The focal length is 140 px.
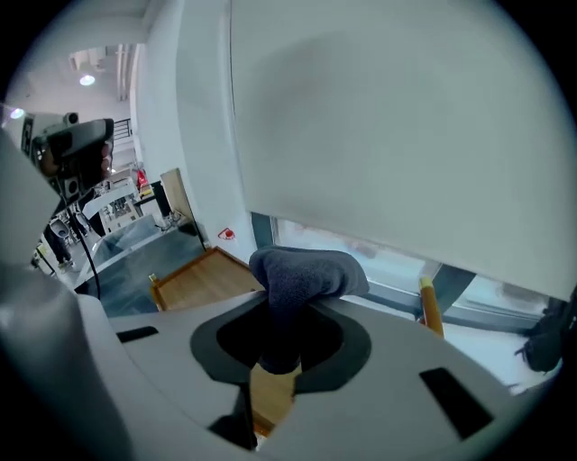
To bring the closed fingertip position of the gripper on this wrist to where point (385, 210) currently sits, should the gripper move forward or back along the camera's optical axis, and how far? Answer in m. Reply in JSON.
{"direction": "forward", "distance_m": 0.189}

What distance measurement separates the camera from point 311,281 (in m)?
0.087

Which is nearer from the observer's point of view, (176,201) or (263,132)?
(263,132)

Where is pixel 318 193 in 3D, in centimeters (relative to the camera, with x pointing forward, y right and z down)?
(39.1, 9.6, -9.8)

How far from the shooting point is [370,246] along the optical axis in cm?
65.2

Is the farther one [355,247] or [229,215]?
[355,247]

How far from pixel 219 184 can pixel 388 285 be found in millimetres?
901

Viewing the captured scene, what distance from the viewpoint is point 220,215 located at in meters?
0.562

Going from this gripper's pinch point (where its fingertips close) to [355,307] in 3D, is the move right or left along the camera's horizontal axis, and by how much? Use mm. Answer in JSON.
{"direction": "right", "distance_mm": 50}

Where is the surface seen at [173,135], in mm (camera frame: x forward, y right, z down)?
(378, -438, -353)

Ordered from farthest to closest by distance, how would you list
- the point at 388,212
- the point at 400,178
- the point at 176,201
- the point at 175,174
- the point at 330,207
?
1. the point at 176,201
2. the point at 175,174
3. the point at 330,207
4. the point at 388,212
5. the point at 400,178

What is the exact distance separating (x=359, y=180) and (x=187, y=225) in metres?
0.580

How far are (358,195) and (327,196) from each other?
8.6 centimetres

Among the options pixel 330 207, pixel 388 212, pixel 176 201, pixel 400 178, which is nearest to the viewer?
pixel 400 178

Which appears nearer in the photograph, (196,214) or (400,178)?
(400,178)

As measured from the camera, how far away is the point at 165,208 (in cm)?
52.9

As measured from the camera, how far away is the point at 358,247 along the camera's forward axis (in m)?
0.703

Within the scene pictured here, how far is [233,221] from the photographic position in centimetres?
62.6

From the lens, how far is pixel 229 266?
450 millimetres

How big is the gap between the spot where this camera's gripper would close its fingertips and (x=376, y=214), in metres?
0.326

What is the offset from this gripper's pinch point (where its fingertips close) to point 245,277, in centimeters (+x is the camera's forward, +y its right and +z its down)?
(30.0, -12.2, 11.0)

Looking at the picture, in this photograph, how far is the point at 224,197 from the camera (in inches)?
21.95

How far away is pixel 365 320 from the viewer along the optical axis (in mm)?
58

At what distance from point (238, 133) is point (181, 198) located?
0.374 m

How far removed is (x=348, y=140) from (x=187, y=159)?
510 millimetres

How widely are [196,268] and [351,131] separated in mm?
630

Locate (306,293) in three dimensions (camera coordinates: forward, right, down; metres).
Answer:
(0.085, 0.013, 0.045)
